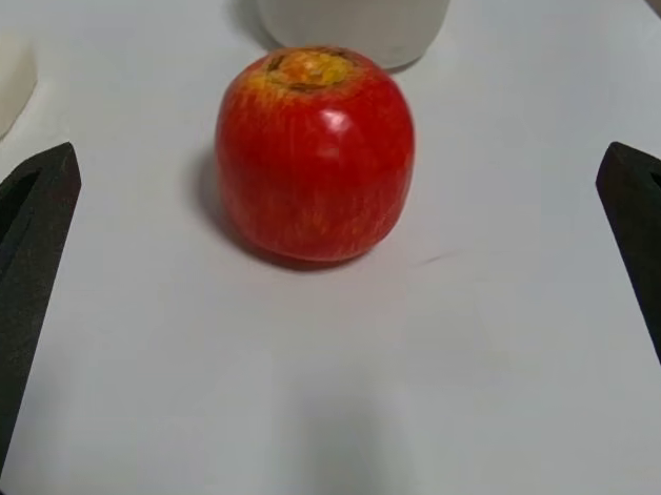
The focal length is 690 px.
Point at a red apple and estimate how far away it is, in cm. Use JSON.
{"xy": [316, 144], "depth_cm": 23.3}
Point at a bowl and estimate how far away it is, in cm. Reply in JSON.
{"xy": [320, 13], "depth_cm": 35.2}
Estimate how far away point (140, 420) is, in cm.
21.3
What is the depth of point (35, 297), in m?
0.106
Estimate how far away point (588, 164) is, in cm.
34.6
